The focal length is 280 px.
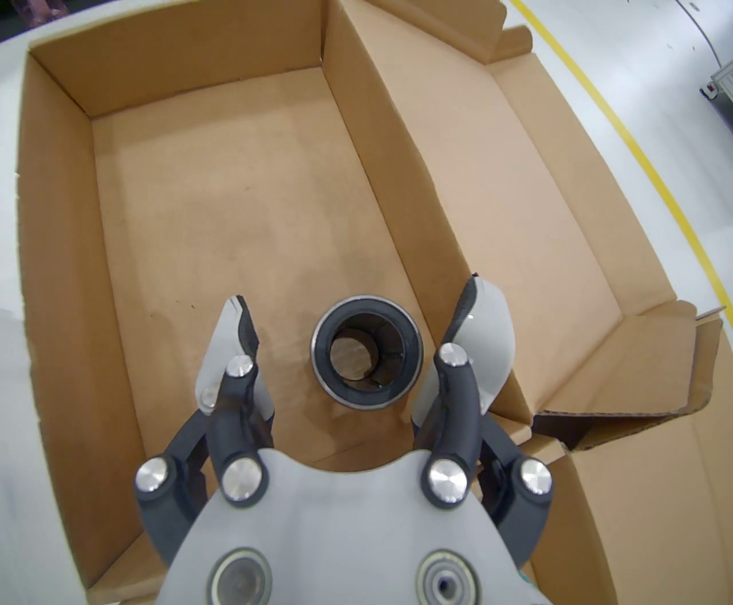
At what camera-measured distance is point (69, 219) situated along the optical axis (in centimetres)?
16.0

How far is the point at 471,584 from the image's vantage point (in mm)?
43

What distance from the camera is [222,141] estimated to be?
0.704 ft

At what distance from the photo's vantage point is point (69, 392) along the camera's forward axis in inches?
4.88

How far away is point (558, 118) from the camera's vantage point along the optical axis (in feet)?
0.91

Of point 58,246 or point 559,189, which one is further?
point 559,189

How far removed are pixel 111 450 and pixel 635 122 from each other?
2.13 metres

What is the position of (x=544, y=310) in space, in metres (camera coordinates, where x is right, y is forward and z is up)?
(0.110, 0.158, -0.012)

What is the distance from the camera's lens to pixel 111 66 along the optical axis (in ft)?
0.59

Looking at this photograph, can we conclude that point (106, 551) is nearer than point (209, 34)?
Yes

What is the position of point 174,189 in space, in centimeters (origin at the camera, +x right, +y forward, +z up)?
(-13.9, 20.2, 7.6)

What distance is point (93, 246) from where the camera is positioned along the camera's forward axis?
17.5 centimetres

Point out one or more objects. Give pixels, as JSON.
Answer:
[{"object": "bushing", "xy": [395, 355]}]

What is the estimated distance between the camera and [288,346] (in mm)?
186

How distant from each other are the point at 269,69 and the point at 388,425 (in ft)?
0.99

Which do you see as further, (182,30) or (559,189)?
(559,189)

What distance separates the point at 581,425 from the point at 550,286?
0.09 metres

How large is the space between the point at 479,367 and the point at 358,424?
0.12 metres
